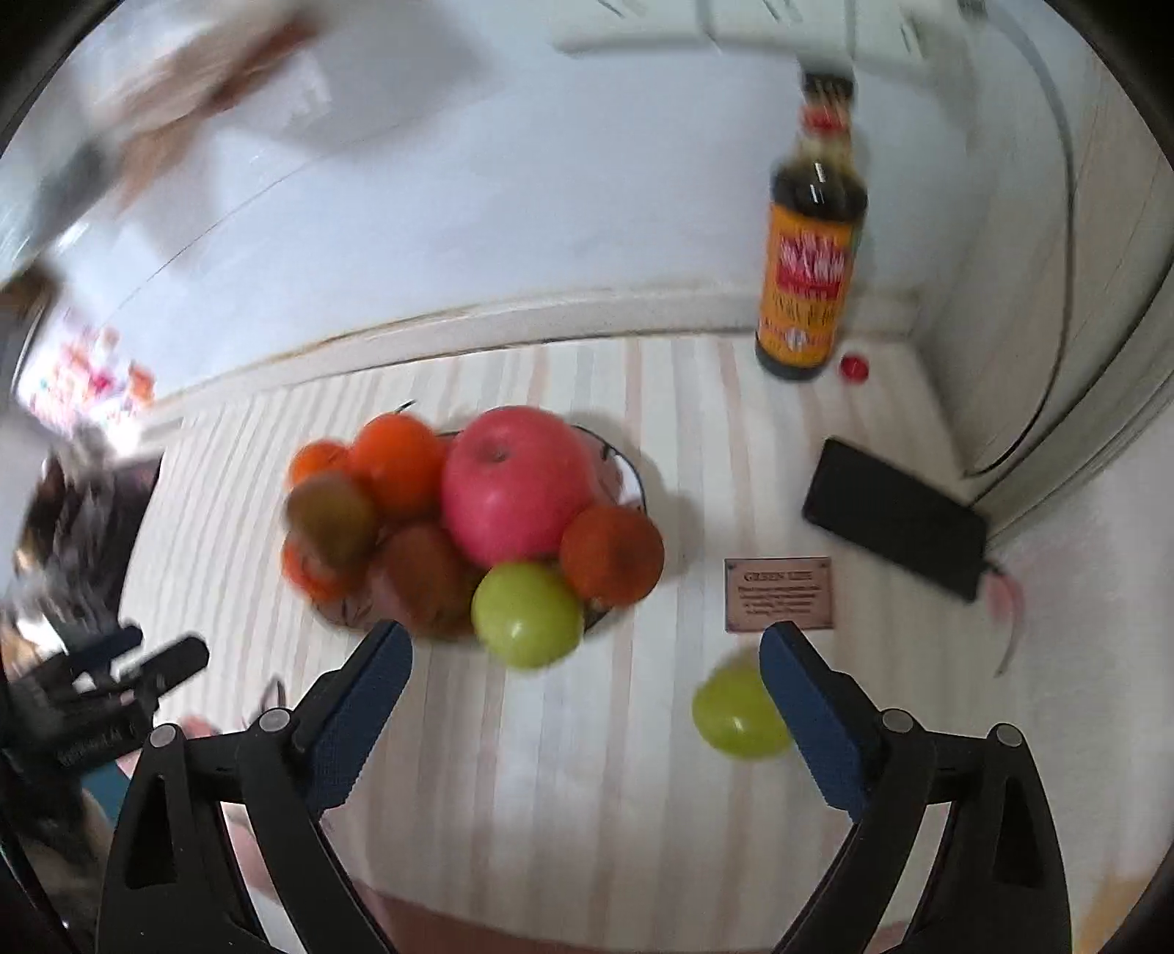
Which way along the image's horizontal axis does the soy sauce bottle seen at <817, 190> need to go to meet the green apple seen at <527, 617>? Reply with left or right.
Options: left | right
-> left
If the robot picked up the black phone seen at <866, 501>, would it need to carry it left or right to reach the red apple seen at <519, 472>?
Options: right | left
-> left
From what you can see, is the green apple seen at <527, 617> narrow enough to fit between fingers opened to 20 mm?
Options: Yes | No
-> No
With the green apple seen at <527, 617> as the fixed target, is the red apple seen at <519, 472> moved down or up in the image?
Options: down | up
-> down
Which way in the image, up or down, should the robot move the soy sauce bottle seen at <817, 190> to put it at the red apple seen at <519, 472>?
Options: up | down
-> down
